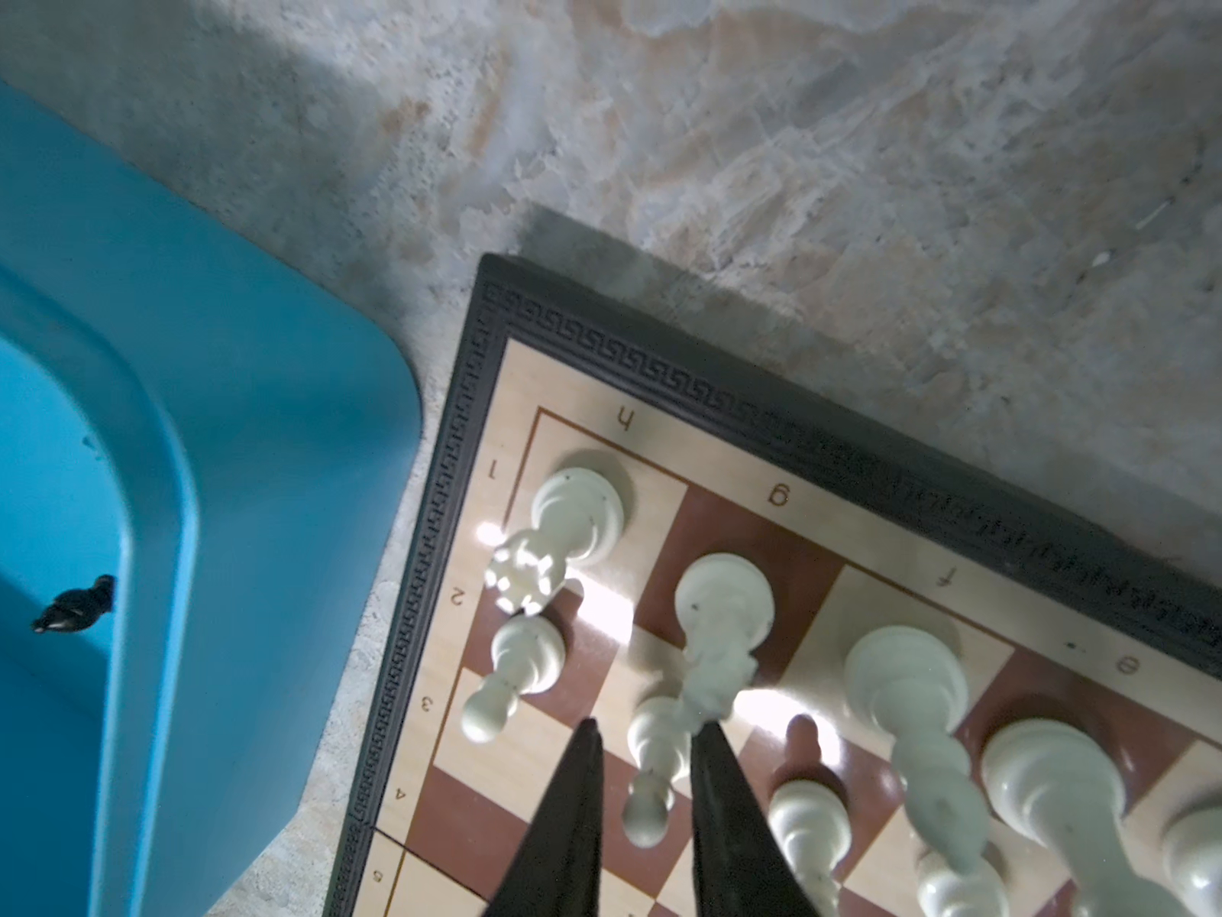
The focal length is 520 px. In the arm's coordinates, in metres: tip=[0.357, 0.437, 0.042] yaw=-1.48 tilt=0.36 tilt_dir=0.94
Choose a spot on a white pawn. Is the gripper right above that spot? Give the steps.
White pawn: pixel (655, 746)
Going straight down, the gripper lands at: (651, 707)
Gap right in the image ≈ 0.001 m
Gap up in the image ≈ -0.006 m
Image right, in the arm's axes = (cos(yaw), sin(yaw)) = (cos(-1.48), sin(-1.48)) = (0.091, -0.996)
Image up, in the arm's axes = (-sin(yaw), cos(yaw)) = (0.996, 0.091)
Move = gap right · image right + gap up · image up = 0.001 · (0.091, -0.996) + (-0.006) · (0.996, 0.091) = (-0.006, -0.002) m
New position = tip + move = (0.357, 0.437) + (-0.006, -0.002) = (0.351, 0.435) m
Length of the move = √((-0.006)² + (-0.002)²) = 0.006 m
Lined up (within 0.02 m)? 0.006 < 0.02, so yes
